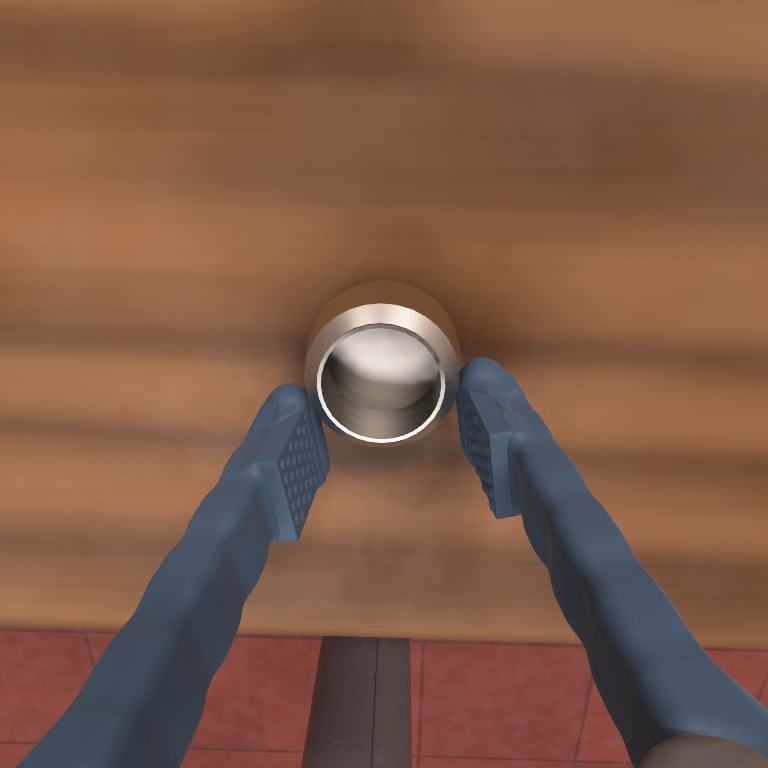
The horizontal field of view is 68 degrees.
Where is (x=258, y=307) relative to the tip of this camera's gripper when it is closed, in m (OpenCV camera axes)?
(-0.043, -0.036, 0.009)

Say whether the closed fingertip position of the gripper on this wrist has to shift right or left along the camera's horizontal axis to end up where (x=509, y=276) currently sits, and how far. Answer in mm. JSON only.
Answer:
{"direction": "right", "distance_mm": 37}

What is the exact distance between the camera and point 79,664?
1451mm

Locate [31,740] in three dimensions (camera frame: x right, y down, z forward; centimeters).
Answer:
(-97.6, 98.7, 157.3)

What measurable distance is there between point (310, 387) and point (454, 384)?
41 millimetres

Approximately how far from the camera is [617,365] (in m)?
0.189

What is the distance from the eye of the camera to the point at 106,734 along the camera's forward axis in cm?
8.1

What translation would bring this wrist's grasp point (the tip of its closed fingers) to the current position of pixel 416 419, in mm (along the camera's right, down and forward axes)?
(8, -1, -4)

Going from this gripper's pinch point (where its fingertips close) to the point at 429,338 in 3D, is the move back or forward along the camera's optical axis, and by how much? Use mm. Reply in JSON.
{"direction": "back", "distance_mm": 21}

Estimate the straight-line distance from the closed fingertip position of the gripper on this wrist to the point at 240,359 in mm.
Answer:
57

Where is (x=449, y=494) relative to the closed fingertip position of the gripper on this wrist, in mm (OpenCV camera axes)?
(22, 30, 35)

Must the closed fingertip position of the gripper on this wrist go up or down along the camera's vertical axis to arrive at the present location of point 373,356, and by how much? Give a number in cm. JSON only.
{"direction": "up", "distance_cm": 2.0}

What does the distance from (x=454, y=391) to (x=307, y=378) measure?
42mm

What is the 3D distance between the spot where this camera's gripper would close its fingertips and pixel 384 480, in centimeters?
4.1

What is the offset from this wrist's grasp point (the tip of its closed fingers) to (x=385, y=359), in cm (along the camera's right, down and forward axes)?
(-0.2, -1.9, 0.3)

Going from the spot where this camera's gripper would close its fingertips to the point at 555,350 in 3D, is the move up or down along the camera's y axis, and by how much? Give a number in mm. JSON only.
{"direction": "up", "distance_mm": 22}

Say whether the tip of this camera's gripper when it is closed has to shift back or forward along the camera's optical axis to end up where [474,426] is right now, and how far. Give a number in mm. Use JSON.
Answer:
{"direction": "back", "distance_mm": 21}

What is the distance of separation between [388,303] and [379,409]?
4.3 centimetres

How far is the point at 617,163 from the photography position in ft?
0.541

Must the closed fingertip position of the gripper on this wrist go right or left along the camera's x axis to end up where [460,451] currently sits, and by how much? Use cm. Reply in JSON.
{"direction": "right", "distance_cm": 2.5}
